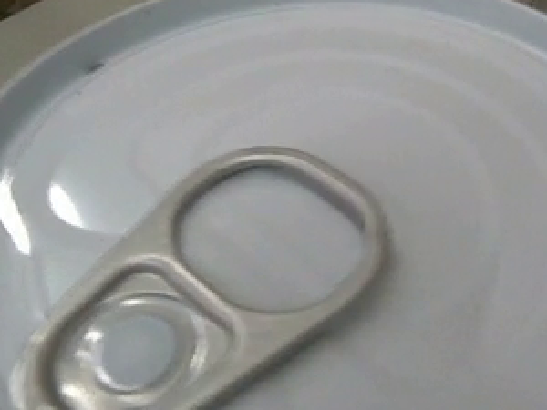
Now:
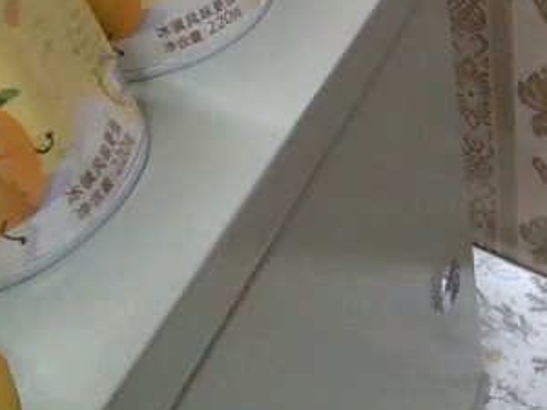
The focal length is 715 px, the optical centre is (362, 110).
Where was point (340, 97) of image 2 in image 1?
out of view
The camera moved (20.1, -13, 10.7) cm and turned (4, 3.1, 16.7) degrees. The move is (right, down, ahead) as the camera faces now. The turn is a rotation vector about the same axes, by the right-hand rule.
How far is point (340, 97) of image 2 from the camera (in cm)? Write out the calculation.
Match in image 1: out of view, so can't triangulate
Estimated depth ≈ 20.0 cm
